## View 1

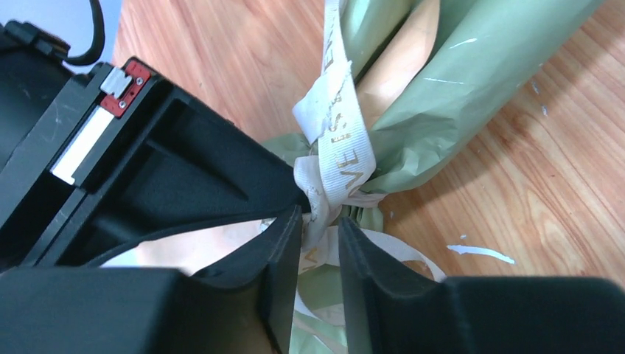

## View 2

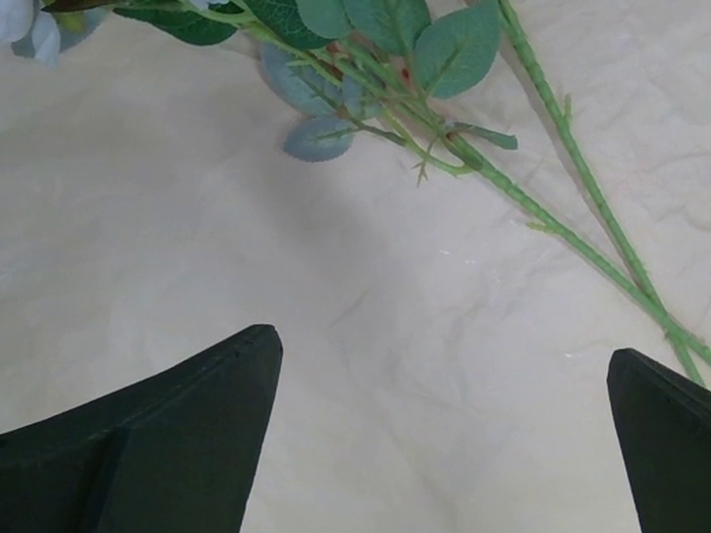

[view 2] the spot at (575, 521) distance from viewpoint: 33.1 centimetres.
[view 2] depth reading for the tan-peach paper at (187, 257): 28.7 centimetres.
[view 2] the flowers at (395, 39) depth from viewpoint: 23.0 centimetres.
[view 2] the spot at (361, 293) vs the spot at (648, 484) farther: The spot at (361, 293).
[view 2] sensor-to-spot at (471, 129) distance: 25.9 centimetres.
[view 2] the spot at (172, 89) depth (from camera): 26.7 centimetres.
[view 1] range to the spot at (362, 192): 16.1 centimetres.
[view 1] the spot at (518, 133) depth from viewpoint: 15.1 centimetres.
